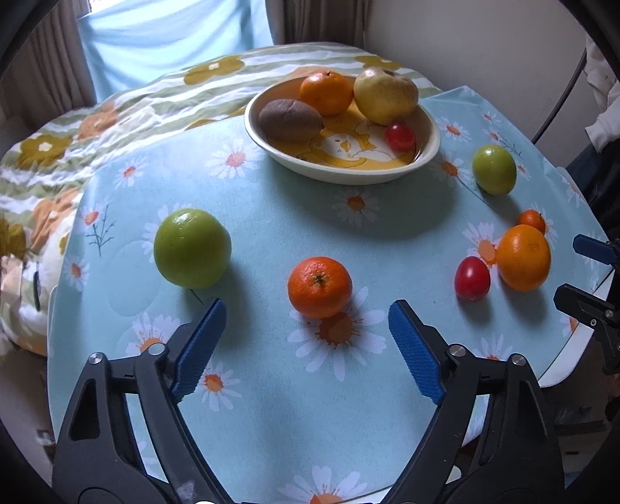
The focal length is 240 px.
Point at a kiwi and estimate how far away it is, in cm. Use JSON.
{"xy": [283, 119], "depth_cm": 19.6}
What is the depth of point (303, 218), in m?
0.186
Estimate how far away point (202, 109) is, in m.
0.604
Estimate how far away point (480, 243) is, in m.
0.174
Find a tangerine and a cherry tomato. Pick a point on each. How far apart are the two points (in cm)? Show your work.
Tangerine: pixel (319, 286), depth ≈ 12.9 cm
Cherry tomato: pixel (472, 278), depth ≈ 13.4 cm
Difference in the image plane ≈ 10.6 cm
Depth difference = 13.4 - 12.9 = 0.5 cm
Total distance = √(difference in the image plane² + depth difference²) = √(10.6² + 0.5²) = 10.6 cm
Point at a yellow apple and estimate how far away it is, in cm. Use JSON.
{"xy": [386, 97], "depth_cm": 19.4}
